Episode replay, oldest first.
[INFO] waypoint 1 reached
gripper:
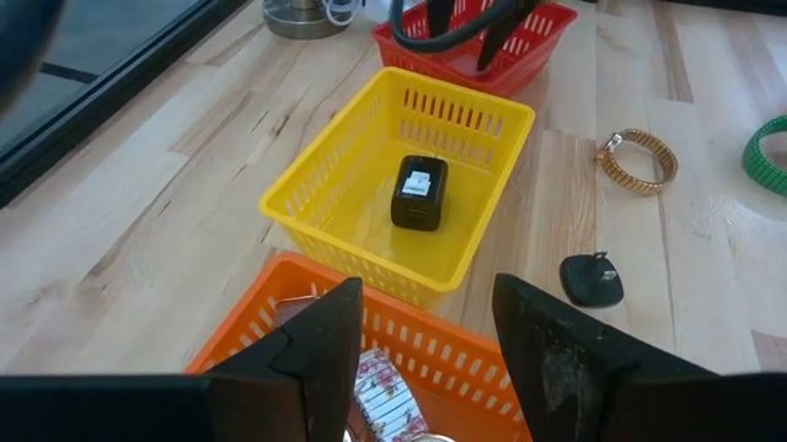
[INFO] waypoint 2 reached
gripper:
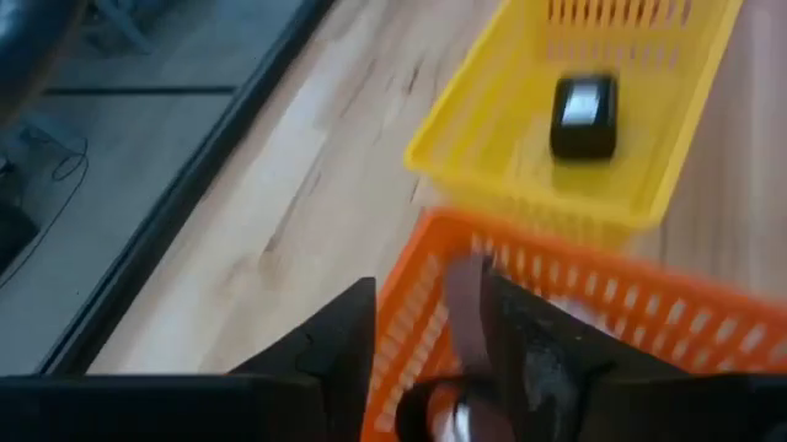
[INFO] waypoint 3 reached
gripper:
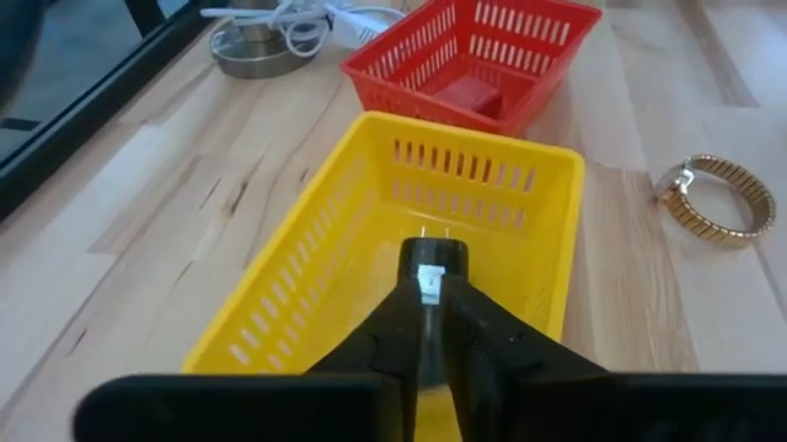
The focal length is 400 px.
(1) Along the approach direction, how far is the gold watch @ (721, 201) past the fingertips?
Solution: ~12.7 cm
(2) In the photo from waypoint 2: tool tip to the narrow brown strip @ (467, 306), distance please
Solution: ~5.8 cm
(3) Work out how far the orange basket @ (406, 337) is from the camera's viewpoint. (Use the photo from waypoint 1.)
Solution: ~18.4 cm
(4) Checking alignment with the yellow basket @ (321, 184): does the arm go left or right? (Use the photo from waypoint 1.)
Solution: Left
